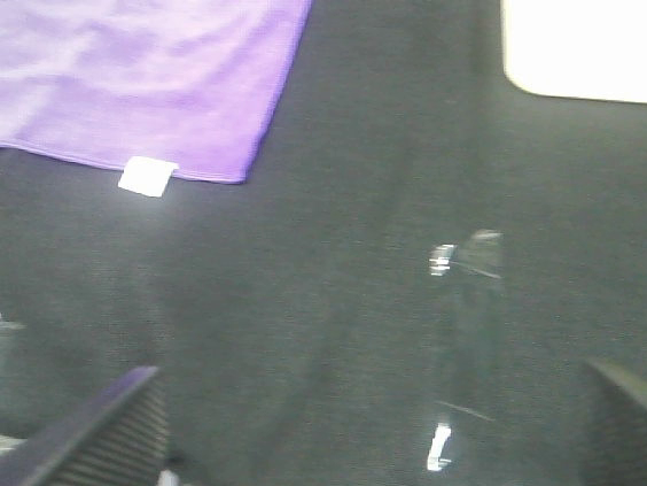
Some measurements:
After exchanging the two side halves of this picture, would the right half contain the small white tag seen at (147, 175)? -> yes
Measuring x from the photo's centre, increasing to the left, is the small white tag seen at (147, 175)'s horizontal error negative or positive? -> positive
